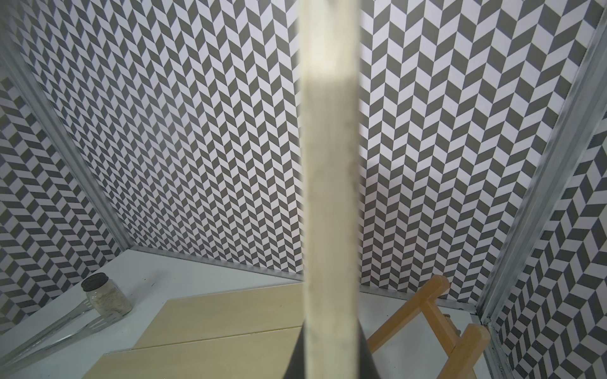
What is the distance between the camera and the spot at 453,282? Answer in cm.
50.0 centimetres
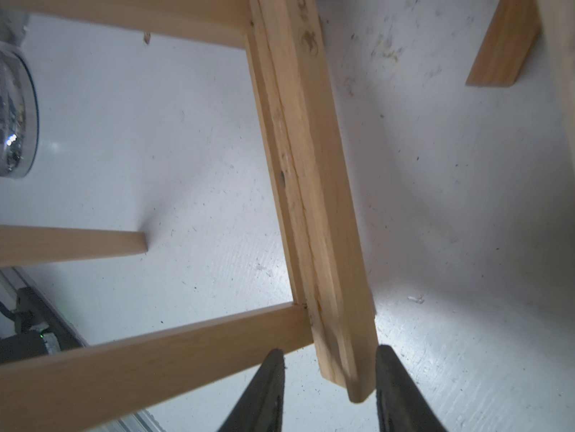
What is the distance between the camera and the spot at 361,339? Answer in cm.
10.0 centimetres
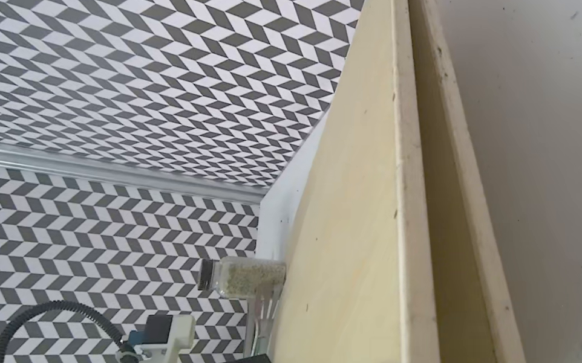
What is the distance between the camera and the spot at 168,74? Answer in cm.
59.8 centimetres
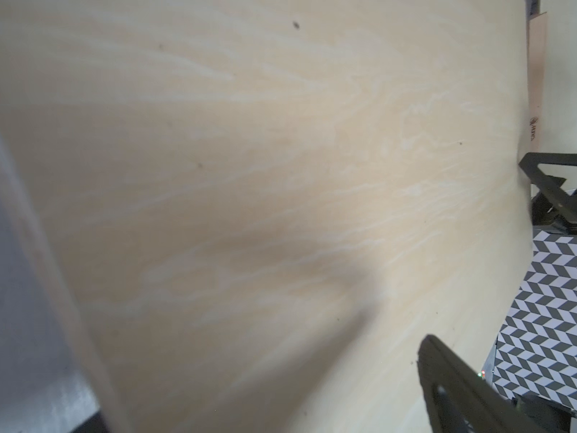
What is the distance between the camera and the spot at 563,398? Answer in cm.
57.2 centimetres
